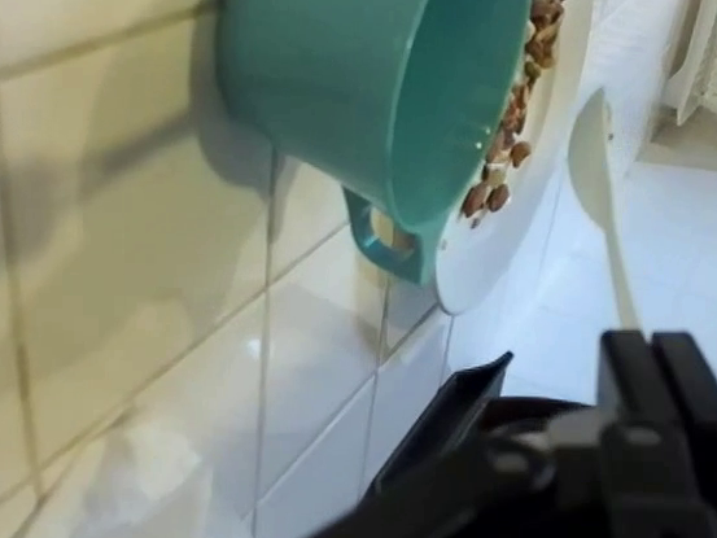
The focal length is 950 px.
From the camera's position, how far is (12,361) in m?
0.243

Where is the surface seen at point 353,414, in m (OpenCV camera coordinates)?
(-0.002, 0.074, 0.489)

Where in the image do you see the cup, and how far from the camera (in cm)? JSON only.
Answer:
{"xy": [309, 52], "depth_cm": 24.7}

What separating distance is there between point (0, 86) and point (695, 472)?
16.0cm

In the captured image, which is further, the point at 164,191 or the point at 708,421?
the point at 164,191

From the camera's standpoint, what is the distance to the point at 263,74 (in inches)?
10.24

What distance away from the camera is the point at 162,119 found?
0.861 ft

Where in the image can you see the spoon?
(593, 158)

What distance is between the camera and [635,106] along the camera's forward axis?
3.316 feet

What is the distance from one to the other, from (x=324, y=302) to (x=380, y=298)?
0.219 ft

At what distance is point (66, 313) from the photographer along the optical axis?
0.835ft

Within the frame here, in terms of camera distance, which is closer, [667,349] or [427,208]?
[667,349]

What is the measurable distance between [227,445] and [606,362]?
0.768 ft

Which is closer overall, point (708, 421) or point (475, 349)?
point (708, 421)

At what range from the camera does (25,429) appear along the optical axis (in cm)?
25.7

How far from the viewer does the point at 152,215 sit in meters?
0.273

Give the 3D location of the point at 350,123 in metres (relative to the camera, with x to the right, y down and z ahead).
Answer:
(-0.002, -0.037, 0.245)

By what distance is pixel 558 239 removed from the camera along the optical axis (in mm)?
856

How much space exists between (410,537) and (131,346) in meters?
0.196
